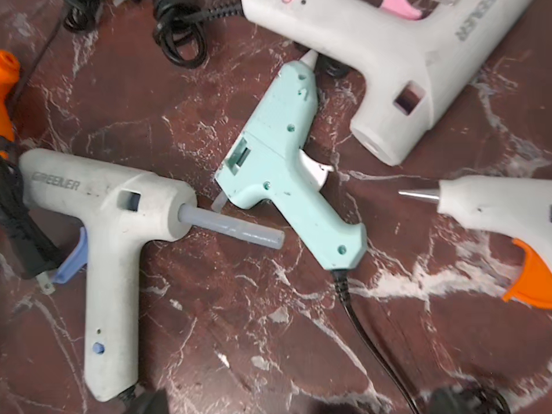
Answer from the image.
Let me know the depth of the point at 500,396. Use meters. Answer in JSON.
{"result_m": 0.211}
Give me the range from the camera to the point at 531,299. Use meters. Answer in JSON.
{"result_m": 0.212}
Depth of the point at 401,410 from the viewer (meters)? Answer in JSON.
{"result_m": 0.238}
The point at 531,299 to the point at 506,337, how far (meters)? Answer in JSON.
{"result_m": 0.027}
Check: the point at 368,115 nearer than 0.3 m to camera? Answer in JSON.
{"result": true}
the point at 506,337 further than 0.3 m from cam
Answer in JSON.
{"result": false}
